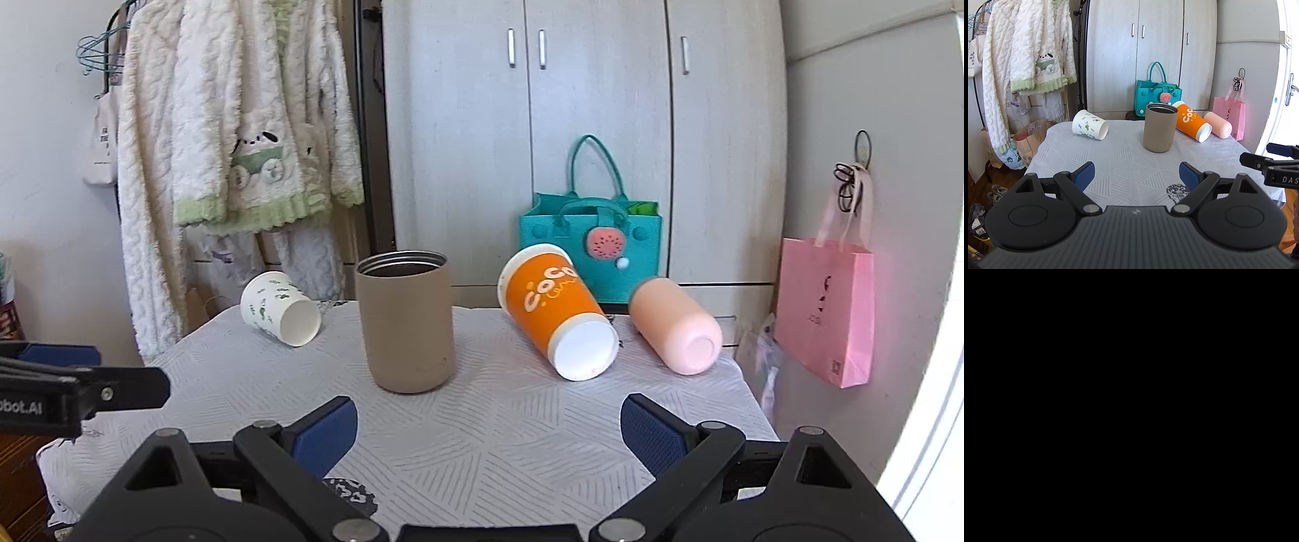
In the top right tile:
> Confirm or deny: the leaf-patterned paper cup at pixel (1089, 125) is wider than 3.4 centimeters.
yes
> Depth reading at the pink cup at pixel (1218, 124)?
approx. 44.7 centimeters
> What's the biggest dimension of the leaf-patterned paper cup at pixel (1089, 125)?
approx. 9.8 centimeters
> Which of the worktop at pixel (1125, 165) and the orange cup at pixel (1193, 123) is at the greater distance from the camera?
the orange cup
